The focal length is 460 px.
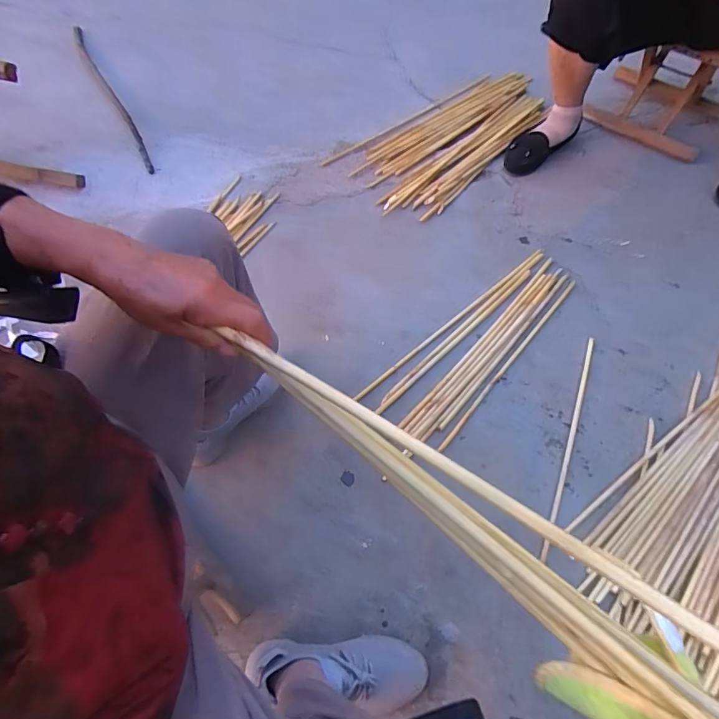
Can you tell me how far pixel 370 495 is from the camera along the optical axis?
0.746 metres

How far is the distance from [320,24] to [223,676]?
5.378 feet

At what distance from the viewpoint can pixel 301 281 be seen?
92.6 centimetres

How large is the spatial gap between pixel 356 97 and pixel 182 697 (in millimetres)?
1265

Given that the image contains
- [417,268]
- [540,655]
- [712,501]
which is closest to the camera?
[540,655]

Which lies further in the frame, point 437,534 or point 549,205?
point 549,205

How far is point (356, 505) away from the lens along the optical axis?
73.9 centimetres

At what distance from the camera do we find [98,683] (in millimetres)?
236

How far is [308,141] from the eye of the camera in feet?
3.677

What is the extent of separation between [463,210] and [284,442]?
0.637 meters

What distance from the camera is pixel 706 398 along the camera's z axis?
0.806 meters

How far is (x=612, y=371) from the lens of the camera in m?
0.849

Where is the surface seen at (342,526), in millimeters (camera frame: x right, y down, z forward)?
(-26, 264, 724)

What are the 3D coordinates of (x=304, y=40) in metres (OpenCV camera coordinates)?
(-0.155, -0.905, 1.303)

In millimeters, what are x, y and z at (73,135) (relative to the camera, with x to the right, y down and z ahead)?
(-683, -535, 1094)

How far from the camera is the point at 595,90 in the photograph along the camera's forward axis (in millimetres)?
1204

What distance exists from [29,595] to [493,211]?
39.90 inches

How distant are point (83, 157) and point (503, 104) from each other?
1016 mm

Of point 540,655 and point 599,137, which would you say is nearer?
point 540,655

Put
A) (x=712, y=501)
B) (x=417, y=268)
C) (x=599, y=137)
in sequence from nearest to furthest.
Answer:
(x=712, y=501) → (x=417, y=268) → (x=599, y=137)

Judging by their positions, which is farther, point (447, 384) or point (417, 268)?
point (417, 268)

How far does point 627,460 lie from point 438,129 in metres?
0.844

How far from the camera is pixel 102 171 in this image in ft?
3.417
